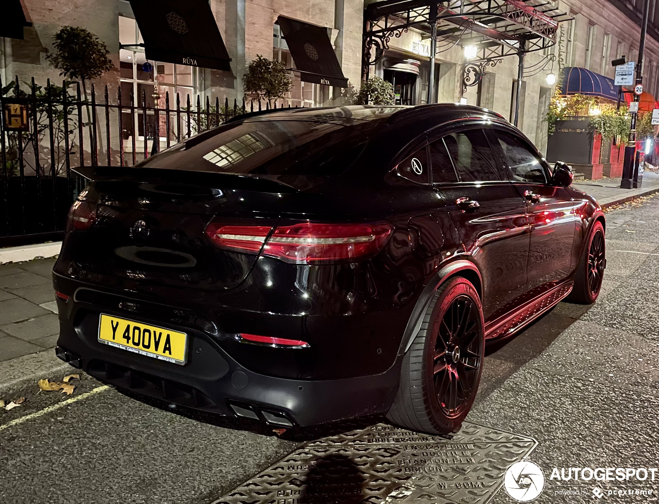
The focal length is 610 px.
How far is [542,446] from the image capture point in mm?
3096

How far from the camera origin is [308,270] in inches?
97.4

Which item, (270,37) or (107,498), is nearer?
(107,498)

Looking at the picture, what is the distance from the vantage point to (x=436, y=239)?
3.01m

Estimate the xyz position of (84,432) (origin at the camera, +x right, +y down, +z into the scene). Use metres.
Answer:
(-1.29, 0.95, 3.21)

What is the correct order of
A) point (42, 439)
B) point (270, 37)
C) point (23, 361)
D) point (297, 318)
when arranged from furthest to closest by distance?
point (270, 37), point (23, 361), point (42, 439), point (297, 318)

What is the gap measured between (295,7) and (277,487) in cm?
1359

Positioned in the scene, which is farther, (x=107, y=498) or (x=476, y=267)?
(x=476, y=267)

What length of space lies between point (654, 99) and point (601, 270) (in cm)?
4048

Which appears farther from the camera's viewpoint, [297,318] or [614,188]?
[614,188]

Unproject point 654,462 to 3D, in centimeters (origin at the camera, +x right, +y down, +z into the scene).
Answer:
(158, 102, 296)

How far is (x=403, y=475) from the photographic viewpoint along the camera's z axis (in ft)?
9.13

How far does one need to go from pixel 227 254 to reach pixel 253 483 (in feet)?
3.41

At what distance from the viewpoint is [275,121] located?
3.69 metres

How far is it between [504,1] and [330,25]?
5.34 m

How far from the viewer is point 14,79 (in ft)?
31.2

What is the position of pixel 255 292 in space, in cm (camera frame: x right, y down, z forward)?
(-30, 17, 250)

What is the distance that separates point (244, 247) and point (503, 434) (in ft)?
5.71

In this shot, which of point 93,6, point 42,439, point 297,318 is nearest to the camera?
point 297,318

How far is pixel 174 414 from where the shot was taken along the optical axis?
3.44m

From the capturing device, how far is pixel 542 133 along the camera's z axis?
26797 millimetres

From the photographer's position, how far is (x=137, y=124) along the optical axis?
11625 millimetres

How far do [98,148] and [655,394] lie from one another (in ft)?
31.8
